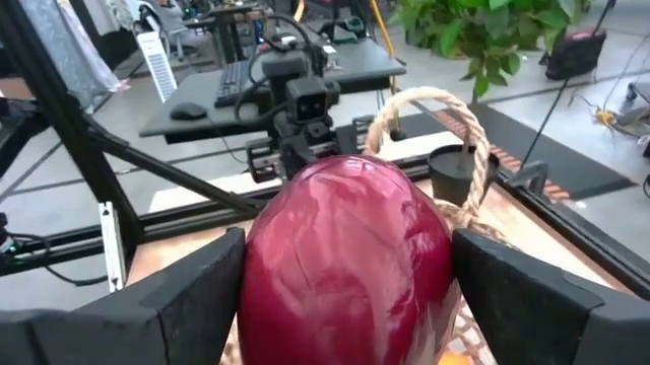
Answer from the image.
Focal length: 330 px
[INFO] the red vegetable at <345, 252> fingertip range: 2.7 centimetres
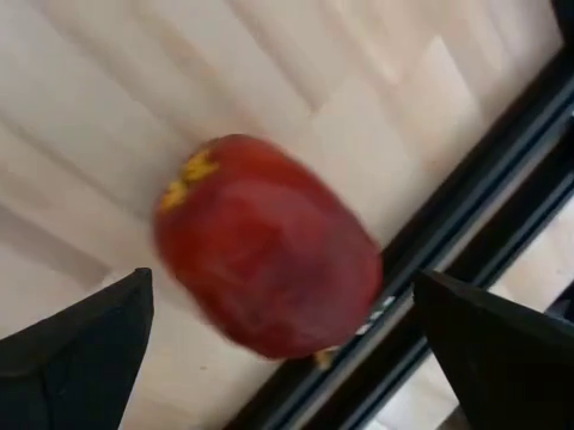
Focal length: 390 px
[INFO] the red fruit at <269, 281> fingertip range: 2.1 centimetres
